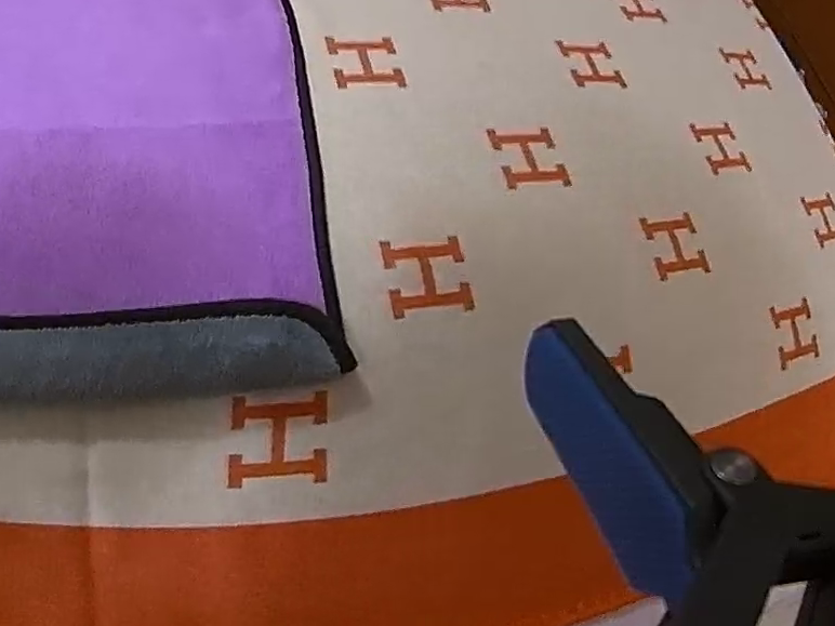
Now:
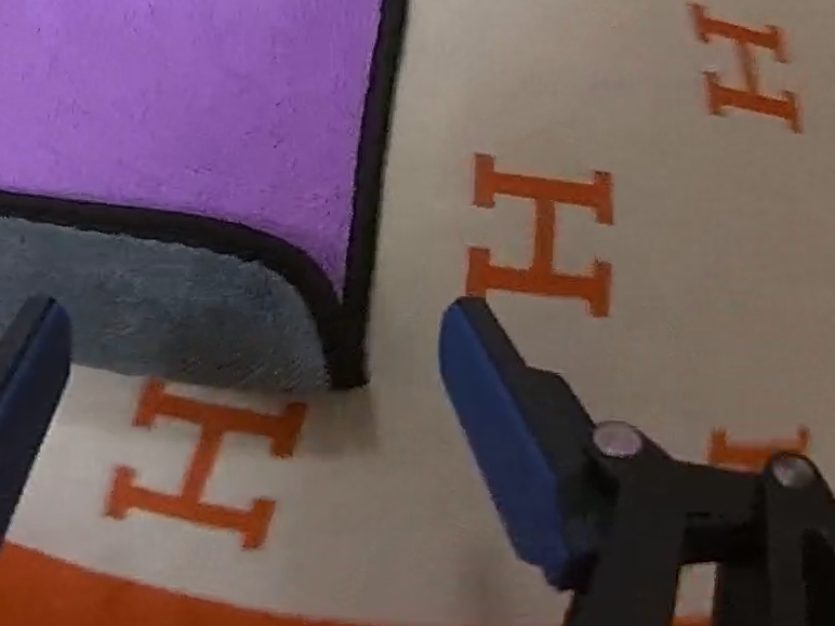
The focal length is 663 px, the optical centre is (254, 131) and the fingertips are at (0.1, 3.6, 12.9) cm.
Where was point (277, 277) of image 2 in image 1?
[297, 320]
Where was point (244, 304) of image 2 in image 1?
[284, 338]
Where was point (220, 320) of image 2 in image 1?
[273, 350]
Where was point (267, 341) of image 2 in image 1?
[301, 356]
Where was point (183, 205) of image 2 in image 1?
[229, 297]
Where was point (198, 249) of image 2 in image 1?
[249, 316]
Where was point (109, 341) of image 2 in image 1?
[213, 378]
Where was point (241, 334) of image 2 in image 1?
[286, 355]
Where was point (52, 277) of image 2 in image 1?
[173, 351]
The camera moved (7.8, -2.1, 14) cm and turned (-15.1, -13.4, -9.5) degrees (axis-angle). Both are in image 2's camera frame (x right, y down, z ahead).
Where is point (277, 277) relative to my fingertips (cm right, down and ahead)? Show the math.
In image 1: (297, 320)
Lens distortion: small
With the camera's turn undone = (297, 320) rotated by (15.1, 13.4, 9.5) degrees = (435, 161)
Disparity in x = 435 - 277 = 158 px
Pixels from centre = 435 - 254 = 181 px
Depth = (focal length * move right - pixels from centre * move ahead) / disparity = (663 * 7.8 - 181 * 14) / 158 = (5171.4 - 2534) / 158 = 2637.4 / 158 = 16.7 cm
Right of the camera = (x - centre x) * depth / focal length = (277 - 254) * 16.7 / 663 = 0.6 cm
Down from the camera = (y - centre y) * depth / focal length = (277 - 131) * 16.7 / 663 = 3.7 cm
Offset = (right, down, depth) - fingertips = (0.6, 3.7, 16.7) - (0.1, 3.6, 12.9) = (0.5, 0.1, 3.8) cm
Between the fingers? no
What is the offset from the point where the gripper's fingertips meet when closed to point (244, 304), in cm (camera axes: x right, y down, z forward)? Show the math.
In image 1: (284, 338)
Lens distortion: small
With the camera's turn undone = (284, 338) rotated by (15.1, 13.4, 9.5) degrees = (419, 176)
Disparity in x = 419 - 244 = 175 px
Pixels from centre = 419 - 254 = 165 px
Depth = (focal length * move right - pixels from centre * move ahead) / disparity = (663 * 7.8 - 165 * 14) / 175 = (5171.4 - 2310) / 175 = 2861.4 / 175 = 16.4 cm
Right of the camera: about -0.2 cm
Down from the camera: about 4.4 cm
Offset = (right, down, depth) - fingertips = (-0.2, 4.4, 16.4) - (0.1, 3.6, 12.9) = (-0.3, 0.8, 3.5) cm
Between the fingers? no
